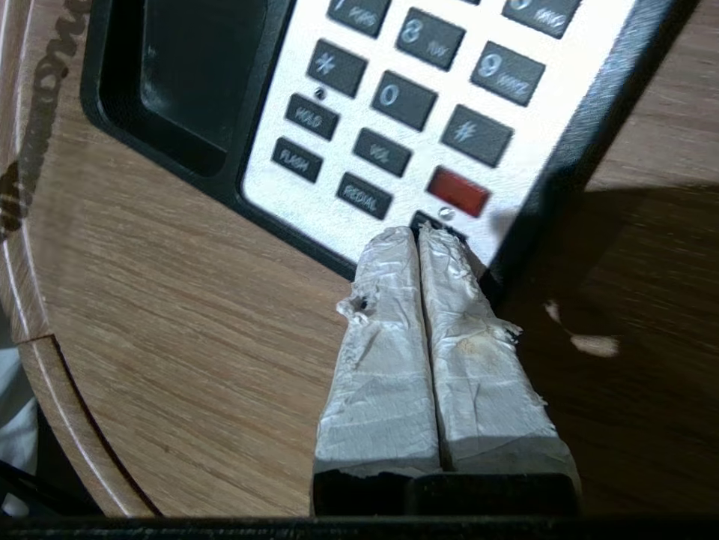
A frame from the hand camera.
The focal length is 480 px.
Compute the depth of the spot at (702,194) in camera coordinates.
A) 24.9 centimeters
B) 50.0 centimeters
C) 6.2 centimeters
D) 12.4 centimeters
D
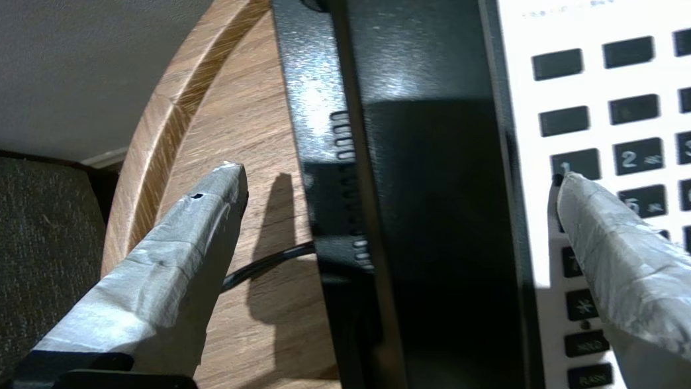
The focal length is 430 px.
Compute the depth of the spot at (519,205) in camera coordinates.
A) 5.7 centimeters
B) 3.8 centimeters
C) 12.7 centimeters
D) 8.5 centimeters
C
